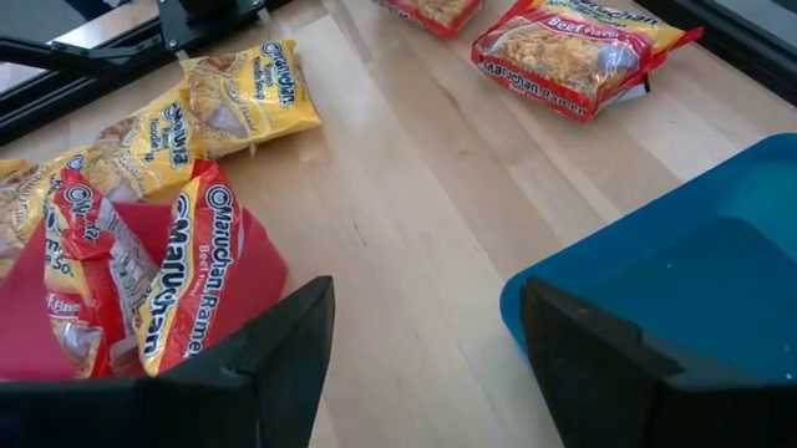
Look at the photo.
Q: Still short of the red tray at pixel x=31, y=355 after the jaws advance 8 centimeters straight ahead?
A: Yes.
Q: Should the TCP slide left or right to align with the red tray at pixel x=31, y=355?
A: left
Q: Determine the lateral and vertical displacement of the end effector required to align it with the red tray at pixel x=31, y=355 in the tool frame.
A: 25.8 centimeters to the left, 12.2 centimeters down.
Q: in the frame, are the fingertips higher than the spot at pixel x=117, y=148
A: No.
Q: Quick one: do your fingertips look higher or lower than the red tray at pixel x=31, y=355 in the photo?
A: Higher.
